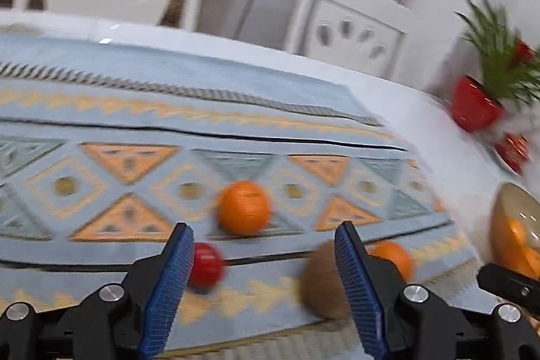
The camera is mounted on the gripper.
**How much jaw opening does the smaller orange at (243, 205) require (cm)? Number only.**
4.0

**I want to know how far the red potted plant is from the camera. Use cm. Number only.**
62.4

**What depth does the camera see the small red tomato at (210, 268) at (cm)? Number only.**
19.8

